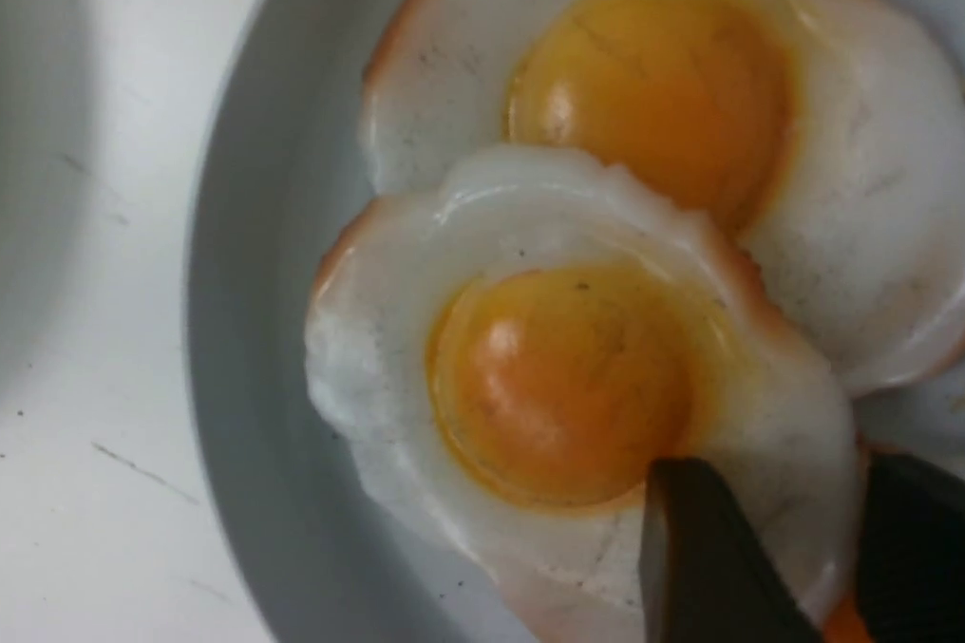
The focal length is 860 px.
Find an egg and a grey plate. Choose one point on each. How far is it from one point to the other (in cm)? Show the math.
Egg: at (551, 342), depth ≈ 11.7 cm
Grey plate: at (352, 582), depth ≈ 15.2 cm
Gap across the image ≈ 5.3 cm
Depth gap = 15.2 - 11.7 = 3.5 cm
Distance = √(gap across the image² + depth gap²) = √(5.3² + 3.5²) = 6.4 cm
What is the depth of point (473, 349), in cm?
12.2
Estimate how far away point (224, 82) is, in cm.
12.5
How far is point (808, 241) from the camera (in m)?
0.116
